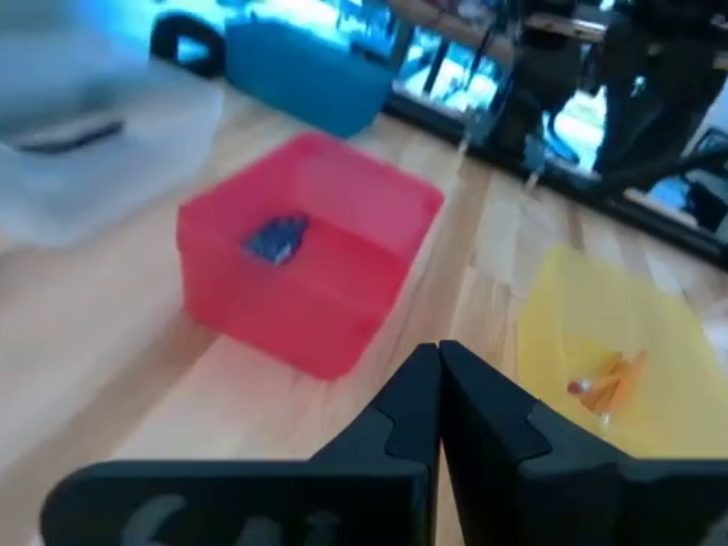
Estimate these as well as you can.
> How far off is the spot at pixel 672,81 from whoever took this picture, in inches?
11.4 in
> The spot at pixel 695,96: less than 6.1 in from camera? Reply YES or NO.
NO
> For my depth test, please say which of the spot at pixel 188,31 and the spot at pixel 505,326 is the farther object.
the spot at pixel 188,31
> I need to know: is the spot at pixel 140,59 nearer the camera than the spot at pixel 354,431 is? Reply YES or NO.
NO
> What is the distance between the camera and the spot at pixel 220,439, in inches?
9.6 in
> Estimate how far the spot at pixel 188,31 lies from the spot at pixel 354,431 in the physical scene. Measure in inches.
26.2 in
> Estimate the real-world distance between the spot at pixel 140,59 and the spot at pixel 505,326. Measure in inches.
14.7 in
